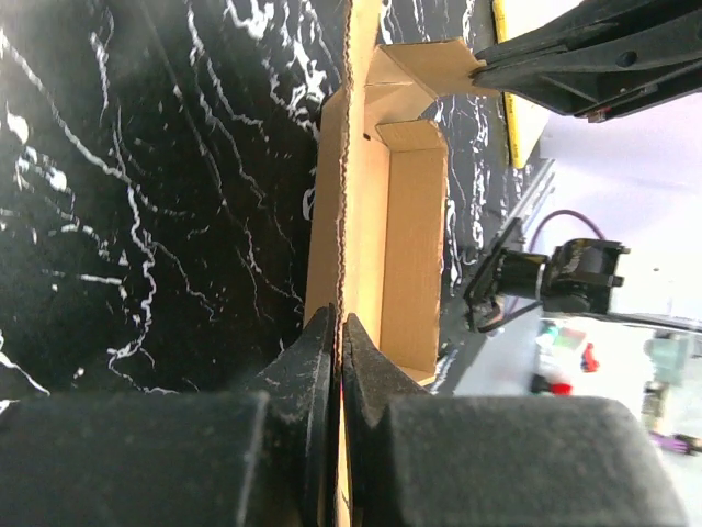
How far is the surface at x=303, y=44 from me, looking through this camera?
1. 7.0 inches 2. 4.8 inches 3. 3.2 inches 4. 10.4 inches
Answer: 4.
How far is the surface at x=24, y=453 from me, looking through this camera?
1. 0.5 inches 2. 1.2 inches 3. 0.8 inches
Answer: 2.
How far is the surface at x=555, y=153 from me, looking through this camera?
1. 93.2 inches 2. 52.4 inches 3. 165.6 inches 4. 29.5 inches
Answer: 4.
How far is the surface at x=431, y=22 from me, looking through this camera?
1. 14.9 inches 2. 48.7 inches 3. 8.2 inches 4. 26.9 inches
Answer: 1.
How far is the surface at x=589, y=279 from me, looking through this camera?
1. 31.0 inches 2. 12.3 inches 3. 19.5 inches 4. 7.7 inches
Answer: 3.
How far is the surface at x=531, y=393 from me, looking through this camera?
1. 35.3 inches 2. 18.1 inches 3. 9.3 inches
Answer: 1.
